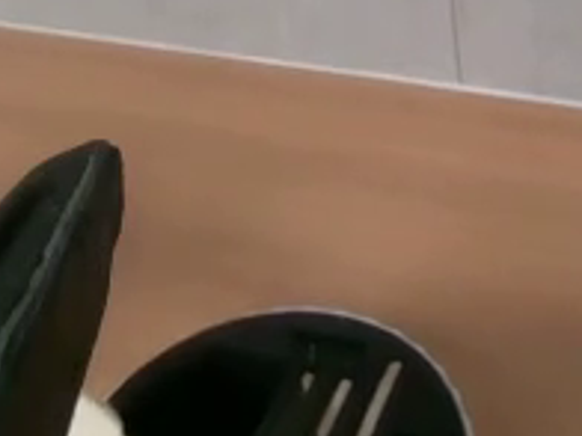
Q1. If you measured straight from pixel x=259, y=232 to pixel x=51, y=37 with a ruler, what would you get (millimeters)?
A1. About 384 mm.

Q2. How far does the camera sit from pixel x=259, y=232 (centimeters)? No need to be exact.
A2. About 76 cm.

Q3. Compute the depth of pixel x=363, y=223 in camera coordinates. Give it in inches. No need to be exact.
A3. About 30 in.

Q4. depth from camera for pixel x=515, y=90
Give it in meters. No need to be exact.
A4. About 0.79 m.

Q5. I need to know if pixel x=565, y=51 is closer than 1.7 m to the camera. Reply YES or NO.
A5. YES.

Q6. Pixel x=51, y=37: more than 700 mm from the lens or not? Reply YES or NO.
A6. YES.

